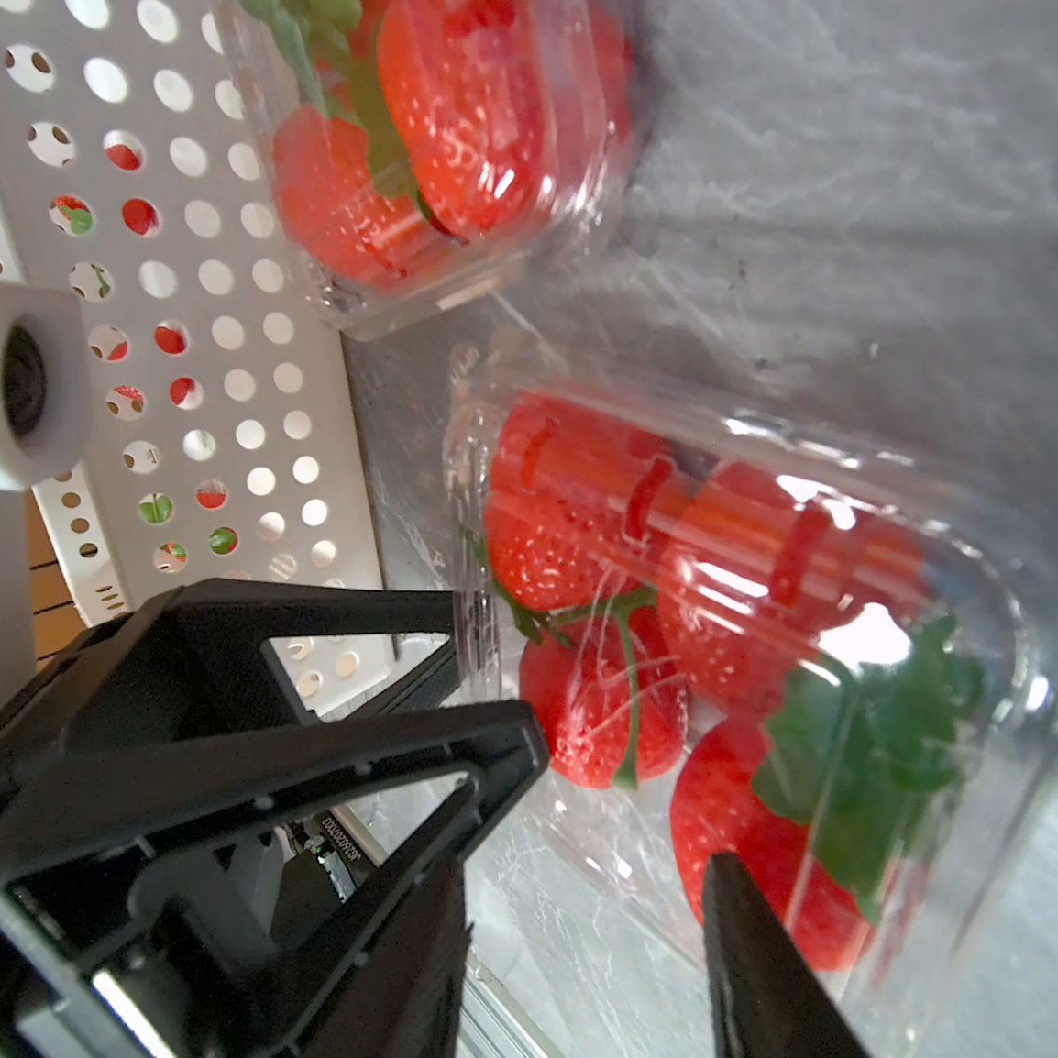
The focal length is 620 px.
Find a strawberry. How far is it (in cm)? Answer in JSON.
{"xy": [607, 693], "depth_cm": 12.2}
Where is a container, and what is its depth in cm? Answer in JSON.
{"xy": [467, 116], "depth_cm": 9.3}
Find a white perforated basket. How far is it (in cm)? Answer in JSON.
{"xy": [27, 85], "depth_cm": 14.8}
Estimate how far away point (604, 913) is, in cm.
20.2
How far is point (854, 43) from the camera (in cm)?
8.6
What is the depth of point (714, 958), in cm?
8.8
